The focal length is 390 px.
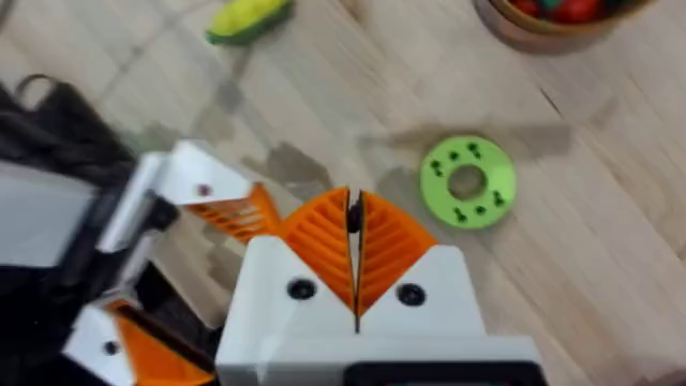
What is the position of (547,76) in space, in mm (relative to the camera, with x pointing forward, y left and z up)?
(372, -189, 105)

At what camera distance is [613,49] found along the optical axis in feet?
1.182

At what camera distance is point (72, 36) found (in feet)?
1.446

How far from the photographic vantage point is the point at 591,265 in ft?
1.278

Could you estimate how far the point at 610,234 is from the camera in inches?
15.09

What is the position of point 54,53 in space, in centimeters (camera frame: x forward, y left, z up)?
(44.7, 33.6, 15.4)

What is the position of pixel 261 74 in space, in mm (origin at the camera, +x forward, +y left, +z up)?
(412, 91, 119)

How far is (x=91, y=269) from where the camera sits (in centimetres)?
25.2

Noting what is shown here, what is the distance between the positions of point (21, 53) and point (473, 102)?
51.1cm

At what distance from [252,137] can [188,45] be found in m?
0.120

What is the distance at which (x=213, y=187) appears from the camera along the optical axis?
9.74 inches

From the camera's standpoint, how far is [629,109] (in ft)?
1.199

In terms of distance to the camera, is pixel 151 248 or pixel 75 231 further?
pixel 151 248

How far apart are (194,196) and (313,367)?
17.6 cm

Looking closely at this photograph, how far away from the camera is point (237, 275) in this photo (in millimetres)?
450

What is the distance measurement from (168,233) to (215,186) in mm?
247

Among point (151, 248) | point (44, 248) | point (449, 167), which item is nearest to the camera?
point (44, 248)

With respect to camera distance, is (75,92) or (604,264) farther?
(75,92)

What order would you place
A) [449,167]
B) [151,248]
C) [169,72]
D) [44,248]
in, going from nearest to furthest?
1. [44,248]
2. [151,248]
3. [449,167]
4. [169,72]

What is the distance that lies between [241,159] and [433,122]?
8.18 inches

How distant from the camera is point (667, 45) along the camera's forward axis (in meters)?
0.353

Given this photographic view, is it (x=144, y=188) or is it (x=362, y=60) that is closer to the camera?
(x=144, y=188)

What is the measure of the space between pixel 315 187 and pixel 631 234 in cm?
31.6
